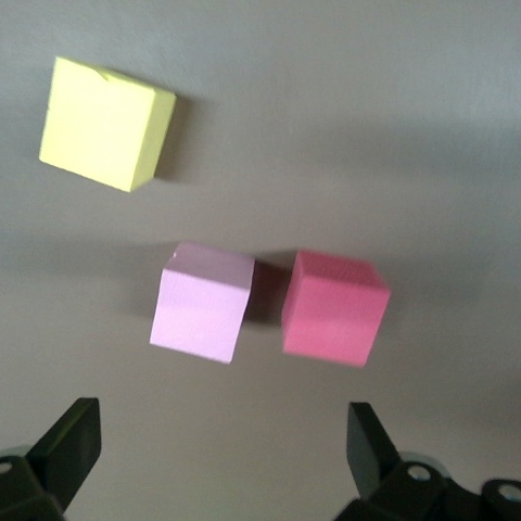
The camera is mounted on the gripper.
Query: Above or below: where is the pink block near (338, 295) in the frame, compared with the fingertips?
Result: above
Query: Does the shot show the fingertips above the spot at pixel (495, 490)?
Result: yes
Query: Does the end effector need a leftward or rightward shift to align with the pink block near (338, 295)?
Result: right
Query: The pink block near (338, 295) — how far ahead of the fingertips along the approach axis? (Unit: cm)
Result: approximately 12.2 cm
